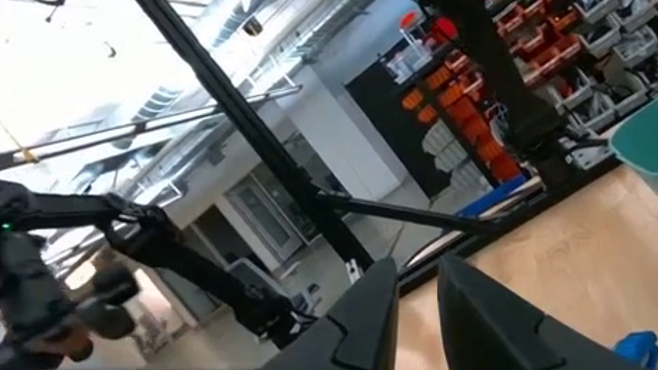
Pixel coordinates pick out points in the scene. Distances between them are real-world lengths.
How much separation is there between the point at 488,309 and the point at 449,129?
2714 millimetres

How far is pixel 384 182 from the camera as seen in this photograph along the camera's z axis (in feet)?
17.121

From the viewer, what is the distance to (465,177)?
9.124 feet

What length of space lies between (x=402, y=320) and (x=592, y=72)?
1.920 metres

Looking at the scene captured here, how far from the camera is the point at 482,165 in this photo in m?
2.616

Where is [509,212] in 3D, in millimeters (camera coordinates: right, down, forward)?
(292, 45, 721)

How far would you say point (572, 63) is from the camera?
6.891 ft

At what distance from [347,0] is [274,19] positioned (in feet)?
2.592

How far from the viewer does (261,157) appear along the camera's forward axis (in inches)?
32.07

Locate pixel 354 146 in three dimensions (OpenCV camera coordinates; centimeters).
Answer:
(30.8, -42.8, 525.7)

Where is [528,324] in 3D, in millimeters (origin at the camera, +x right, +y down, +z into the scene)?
(30, 21, 67)

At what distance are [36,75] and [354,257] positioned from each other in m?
3.484

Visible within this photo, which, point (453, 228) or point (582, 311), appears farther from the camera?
point (453, 228)

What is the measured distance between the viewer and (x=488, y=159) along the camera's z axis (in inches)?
102.09

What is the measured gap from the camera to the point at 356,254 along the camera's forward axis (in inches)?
32.18

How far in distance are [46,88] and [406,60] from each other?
8.768 feet

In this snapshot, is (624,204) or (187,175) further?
(187,175)

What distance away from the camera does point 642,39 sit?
1.919m

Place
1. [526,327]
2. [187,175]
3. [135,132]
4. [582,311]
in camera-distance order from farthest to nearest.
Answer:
[187,175] → [135,132] → [582,311] → [526,327]

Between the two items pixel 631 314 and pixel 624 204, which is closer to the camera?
pixel 631 314

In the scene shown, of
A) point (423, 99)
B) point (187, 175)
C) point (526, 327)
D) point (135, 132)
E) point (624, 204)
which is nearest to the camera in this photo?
point (526, 327)

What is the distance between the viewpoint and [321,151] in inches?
211.46

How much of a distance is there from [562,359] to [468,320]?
0.87 inches
